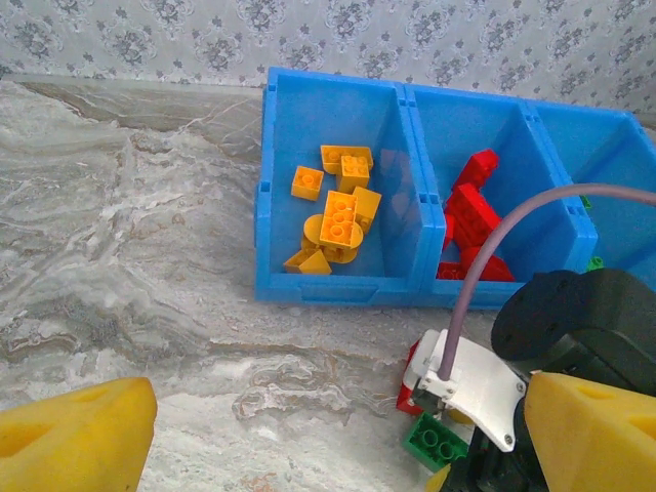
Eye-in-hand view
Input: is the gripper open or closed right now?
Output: open
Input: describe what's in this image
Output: A wrist view of blue bins holding sorted toy bricks on a marbled surface, with a black and white robot part at the lower right and yellow gripper fingers at the edges.
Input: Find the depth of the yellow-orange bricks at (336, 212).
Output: about 41.5 centimeters
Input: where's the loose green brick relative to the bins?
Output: It's on the marbled surface in front of the blue bins, next to another robot arm or gripper.
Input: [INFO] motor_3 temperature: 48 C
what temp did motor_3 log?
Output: 48 C
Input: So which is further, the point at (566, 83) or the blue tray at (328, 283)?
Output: the point at (566, 83)
